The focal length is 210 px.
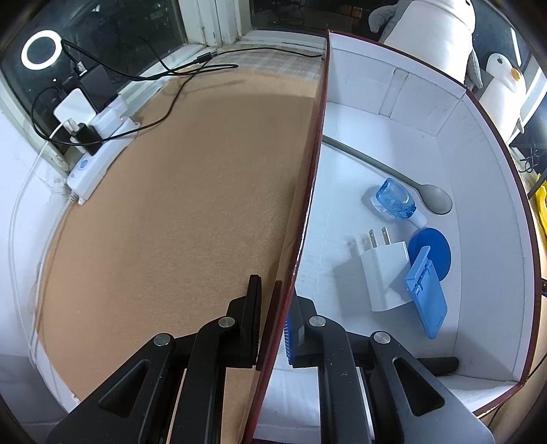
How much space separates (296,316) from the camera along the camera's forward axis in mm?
82

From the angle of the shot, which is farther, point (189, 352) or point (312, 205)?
point (312, 205)

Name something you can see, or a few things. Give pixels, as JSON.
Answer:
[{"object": "box", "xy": [309, 191]}]

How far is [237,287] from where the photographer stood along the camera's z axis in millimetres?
151

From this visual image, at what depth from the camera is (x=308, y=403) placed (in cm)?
11.3

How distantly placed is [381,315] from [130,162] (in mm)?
302

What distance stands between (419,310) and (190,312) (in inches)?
6.78

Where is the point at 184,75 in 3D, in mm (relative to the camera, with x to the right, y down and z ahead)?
(-150, -267, 279)

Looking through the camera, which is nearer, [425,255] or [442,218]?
[425,255]

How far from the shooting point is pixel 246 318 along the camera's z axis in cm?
8.2

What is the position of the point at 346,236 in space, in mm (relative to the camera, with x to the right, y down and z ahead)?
(63, 8, 162)

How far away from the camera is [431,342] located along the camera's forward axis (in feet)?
0.401

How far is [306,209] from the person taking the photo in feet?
0.257

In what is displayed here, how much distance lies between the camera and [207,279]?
6.04 inches

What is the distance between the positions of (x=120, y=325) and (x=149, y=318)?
0.036m

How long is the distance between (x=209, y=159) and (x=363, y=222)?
0.158m

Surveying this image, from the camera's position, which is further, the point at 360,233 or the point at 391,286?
the point at 360,233

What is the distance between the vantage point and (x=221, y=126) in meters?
0.216
